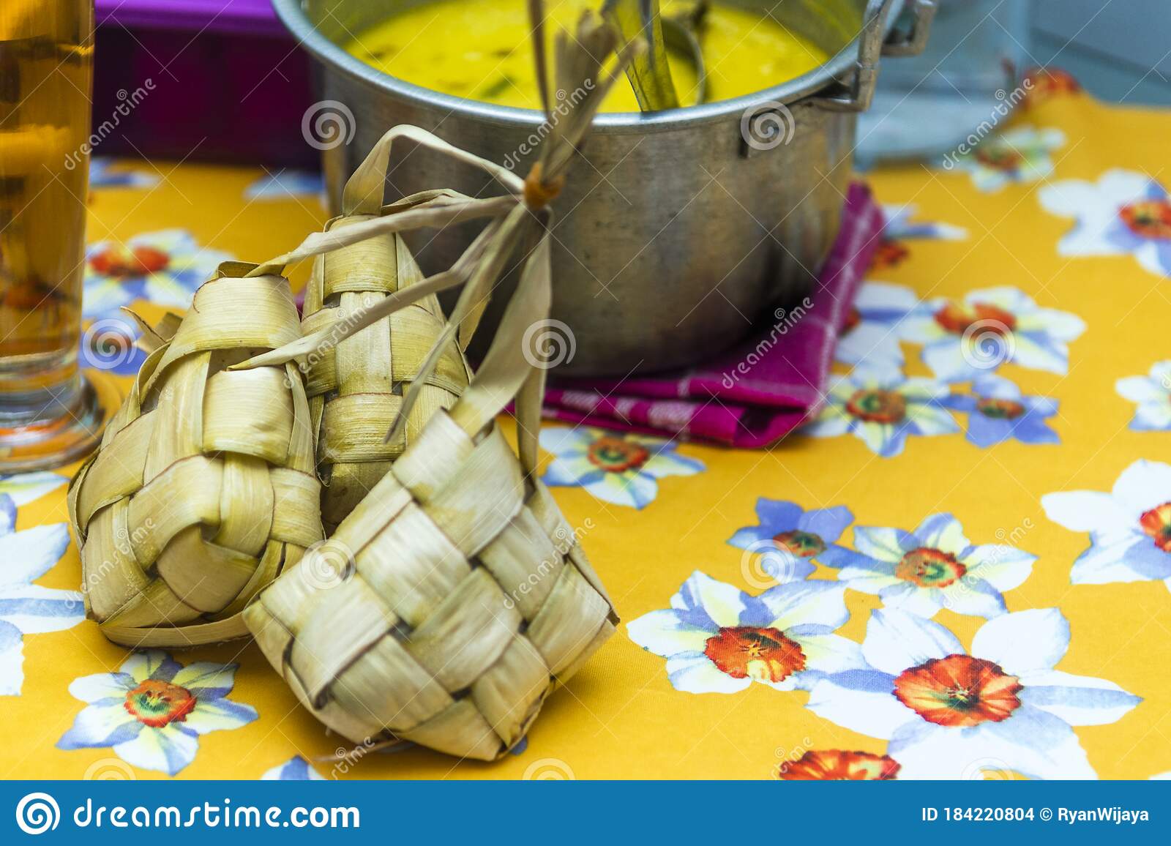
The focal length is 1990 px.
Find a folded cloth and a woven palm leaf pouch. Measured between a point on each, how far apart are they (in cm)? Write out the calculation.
Folded cloth: at (746, 370), depth: about 73.8 cm
Woven palm leaf pouch: at (454, 496), depth: about 56.7 cm
Gap across the image: about 10.5 cm
Depth gap = 73.8 - 56.7 = 17.1 cm
Total distance = sqrt(gap across the image^2 + depth gap^2) = sqrt(10.5^2 + 17.1^2) = 20.1 cm
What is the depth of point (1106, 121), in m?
0.93
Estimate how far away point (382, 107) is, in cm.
68.7
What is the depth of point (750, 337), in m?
0.76
